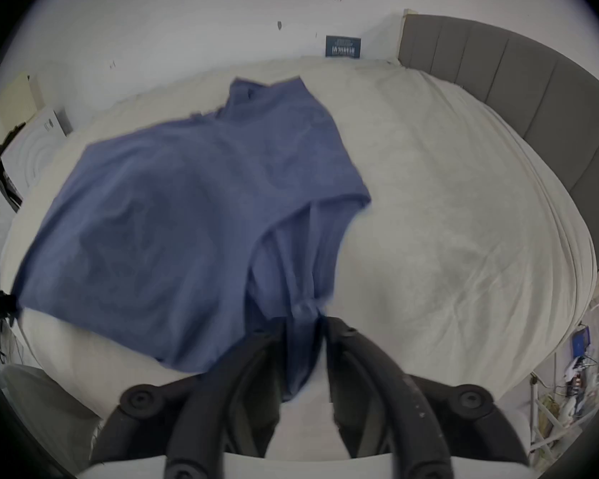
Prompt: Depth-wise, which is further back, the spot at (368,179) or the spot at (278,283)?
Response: the spot at (368,179)

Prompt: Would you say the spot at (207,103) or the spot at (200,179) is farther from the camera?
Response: the spot at (207,103)

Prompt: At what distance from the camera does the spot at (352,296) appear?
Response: about 14.1 cm

